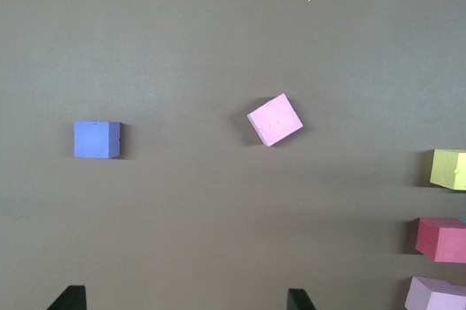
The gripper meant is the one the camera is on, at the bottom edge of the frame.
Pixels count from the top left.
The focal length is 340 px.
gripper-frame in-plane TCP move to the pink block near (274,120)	Right by 11 centimetres; up by 12 centimetres.
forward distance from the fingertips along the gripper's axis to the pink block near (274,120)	38 centimetres.
